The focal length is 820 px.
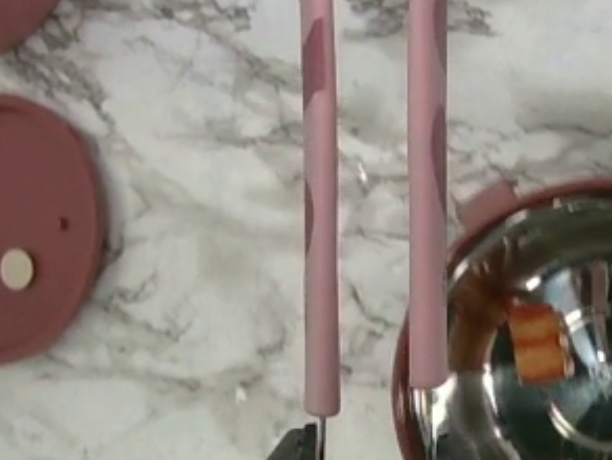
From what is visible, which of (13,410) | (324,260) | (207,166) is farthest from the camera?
(13,410)

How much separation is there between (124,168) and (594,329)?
25.4 centimetres

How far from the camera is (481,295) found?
0.331 metres

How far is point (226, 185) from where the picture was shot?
1.398 ft

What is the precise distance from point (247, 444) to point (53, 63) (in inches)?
8.99

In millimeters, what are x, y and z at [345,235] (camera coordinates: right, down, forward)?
(20, 3, 399)

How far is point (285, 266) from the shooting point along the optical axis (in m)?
0.410

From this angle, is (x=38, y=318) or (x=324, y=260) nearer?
(x=324, y=260)

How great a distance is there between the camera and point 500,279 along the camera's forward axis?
0.328 meters

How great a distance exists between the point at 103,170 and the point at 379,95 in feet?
0.507

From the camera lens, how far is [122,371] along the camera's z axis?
44.1 cm

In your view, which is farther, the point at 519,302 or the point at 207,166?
the point at 207,166

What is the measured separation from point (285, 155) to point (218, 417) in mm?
135

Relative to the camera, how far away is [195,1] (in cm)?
44.2

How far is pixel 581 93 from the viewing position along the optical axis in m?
0.361

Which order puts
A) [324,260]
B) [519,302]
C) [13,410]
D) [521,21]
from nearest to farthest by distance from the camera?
[324,260], [519,302], [521,21], [13,410]

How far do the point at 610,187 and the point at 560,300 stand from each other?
9.2 cm

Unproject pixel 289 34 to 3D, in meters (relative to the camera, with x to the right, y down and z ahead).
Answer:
(-0.007, -0.094, 0.419)

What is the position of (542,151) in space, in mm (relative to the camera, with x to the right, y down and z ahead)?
(106, -35, 366)

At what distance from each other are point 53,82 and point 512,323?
0.922ft

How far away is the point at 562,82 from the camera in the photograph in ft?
1.197

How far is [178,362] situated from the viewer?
42.8 centimetres

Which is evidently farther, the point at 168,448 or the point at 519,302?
the point at 168,448
